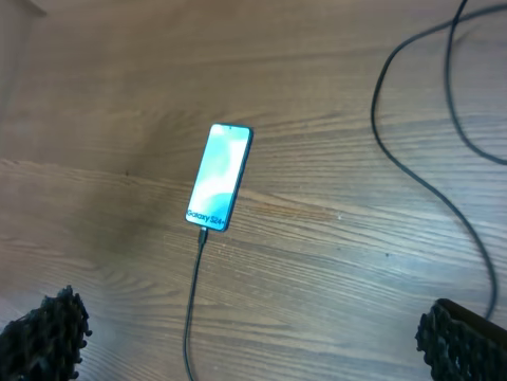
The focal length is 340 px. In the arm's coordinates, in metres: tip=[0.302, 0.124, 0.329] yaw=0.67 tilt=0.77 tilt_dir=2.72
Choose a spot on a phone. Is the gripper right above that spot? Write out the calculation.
Phone: at (229, 139)
Where the gripper would land: (382, 283)
Gap right in the picture ≈ -0.208 m
Gap up in the picture ≈ 0.207 m
Picture right, in the arm's axes = (cos(yaw), sin(yaw)) = (cos(0.67), sin(0.67)) = (0.784, 0.621)
Picture up, in the arm's axes = (-sin(yaw), cos(yaw)) = (-0.621, 0.784)
Move = gap right × picture right + gap up × picture up = -0.208 × (0.784, 0.621) + 0.207 × (-0.621, 0.784) = (-0.292, 0.033) m
Goal = tip + move = (0.302, 0.124) + (-0.292, 0.033) = (0.010, 0.157) m
Distance to move = √((-0.292)² + 0.033²) = 0.294 m
Lined up (within 0.02 m)? 0.294 ≥ 0.02, so no
